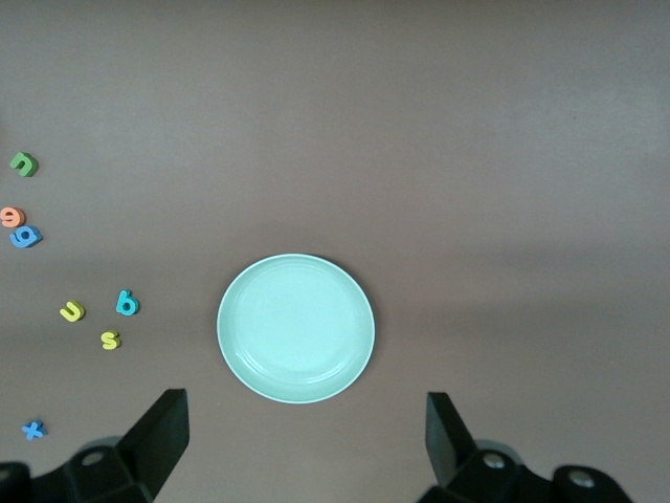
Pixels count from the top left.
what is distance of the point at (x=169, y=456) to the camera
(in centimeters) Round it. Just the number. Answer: 13
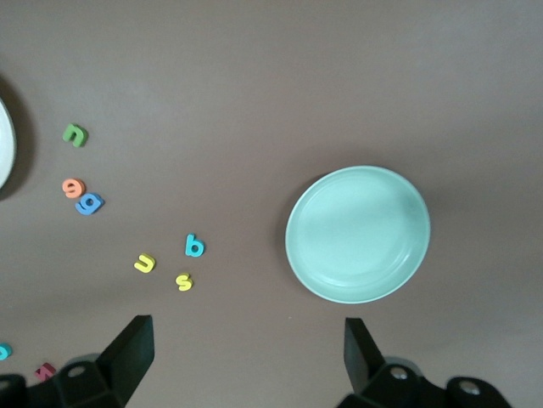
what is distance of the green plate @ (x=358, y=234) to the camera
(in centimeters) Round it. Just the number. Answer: 47
